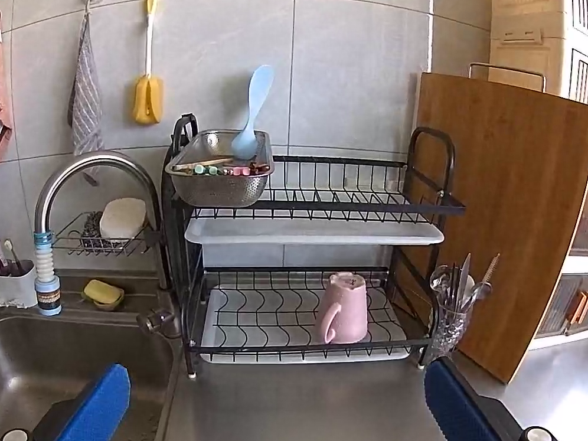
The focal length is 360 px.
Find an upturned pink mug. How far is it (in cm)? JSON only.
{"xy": [343, 307], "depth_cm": 58.1}
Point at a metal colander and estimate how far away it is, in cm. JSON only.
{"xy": [221, 192], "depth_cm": 38.2}
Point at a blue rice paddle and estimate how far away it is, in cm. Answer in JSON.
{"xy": [252, 110], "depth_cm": 57.5}
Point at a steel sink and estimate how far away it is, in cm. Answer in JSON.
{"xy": [43, 376], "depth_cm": 74.7}
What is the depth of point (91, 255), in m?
0.751
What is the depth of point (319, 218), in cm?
51.0
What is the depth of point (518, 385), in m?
0.544
